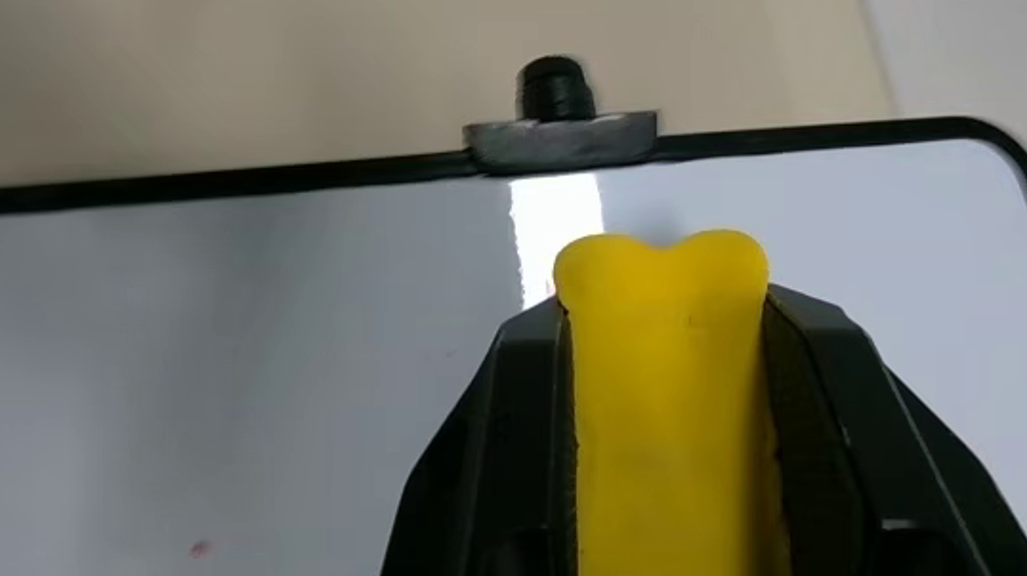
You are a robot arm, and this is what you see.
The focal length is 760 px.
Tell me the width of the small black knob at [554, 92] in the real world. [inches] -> approx. 0.4 inches
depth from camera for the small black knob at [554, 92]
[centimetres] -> approx. 12.2 centimetres
